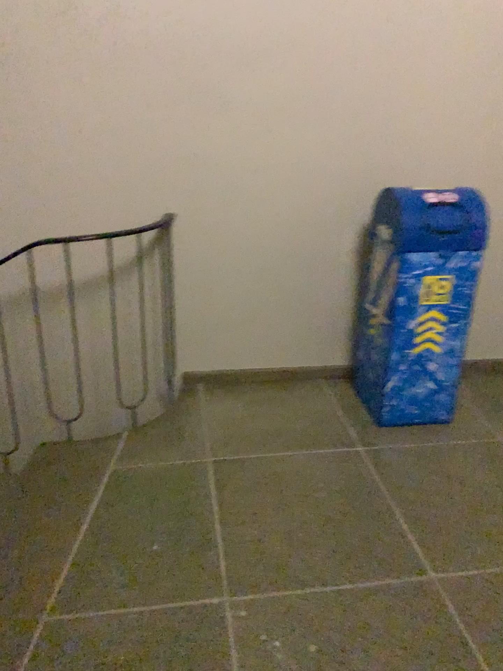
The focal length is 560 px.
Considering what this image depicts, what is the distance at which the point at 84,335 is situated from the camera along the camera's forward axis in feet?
9.16

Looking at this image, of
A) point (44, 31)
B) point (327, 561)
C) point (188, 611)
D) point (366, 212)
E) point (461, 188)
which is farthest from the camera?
point (366, 212)

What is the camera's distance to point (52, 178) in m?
2.54

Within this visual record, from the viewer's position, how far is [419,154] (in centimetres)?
272

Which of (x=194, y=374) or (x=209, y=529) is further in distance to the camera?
(x=194, y=374)

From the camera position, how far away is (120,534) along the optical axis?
195 cm

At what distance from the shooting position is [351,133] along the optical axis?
2652 mm

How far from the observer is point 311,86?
2.55 meters

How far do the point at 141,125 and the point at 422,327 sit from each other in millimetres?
1565

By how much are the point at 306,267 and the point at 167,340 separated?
81 centimetres

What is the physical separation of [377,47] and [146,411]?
2.07 meters

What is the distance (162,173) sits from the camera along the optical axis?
2604mm

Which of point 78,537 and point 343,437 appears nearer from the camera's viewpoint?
point 78,537

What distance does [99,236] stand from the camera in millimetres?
2314

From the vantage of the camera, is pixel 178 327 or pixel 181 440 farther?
pixel 178 327

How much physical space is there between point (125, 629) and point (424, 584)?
3.04 ft

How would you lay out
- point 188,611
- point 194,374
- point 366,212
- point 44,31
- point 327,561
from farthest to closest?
point 194,374
point 366,212
point 44,31
point 327,561
point 188,611

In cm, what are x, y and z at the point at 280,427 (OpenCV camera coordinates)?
(14, 47, 262)

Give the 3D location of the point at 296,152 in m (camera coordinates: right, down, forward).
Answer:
(0.22, -0.84, 2.64)

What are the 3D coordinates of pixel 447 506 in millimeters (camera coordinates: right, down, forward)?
(754, 678, 2119)

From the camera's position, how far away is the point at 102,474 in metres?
2.27

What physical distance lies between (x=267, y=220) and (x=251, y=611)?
5.77 ft

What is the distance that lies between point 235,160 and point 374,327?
102cm
